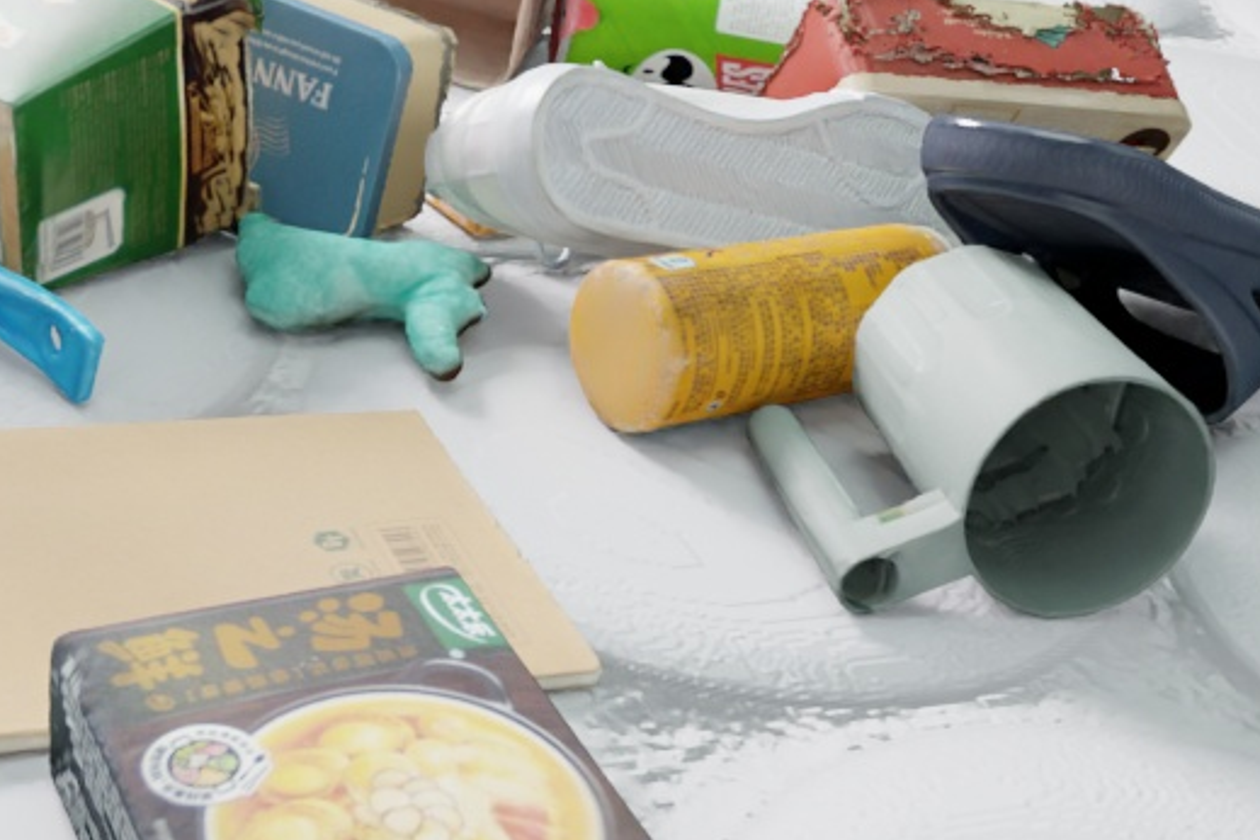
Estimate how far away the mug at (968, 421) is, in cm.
71.0
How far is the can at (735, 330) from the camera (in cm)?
77.7
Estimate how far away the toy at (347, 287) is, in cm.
77.5
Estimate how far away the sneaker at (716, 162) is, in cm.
85.9
